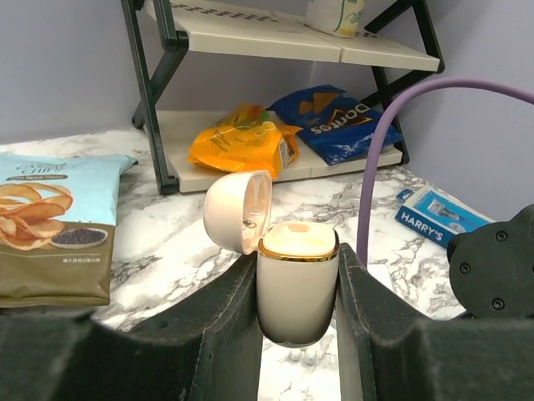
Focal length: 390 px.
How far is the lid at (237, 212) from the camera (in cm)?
12.7
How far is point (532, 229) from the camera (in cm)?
21.0
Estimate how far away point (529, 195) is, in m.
0.754
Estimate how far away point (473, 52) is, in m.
0.754
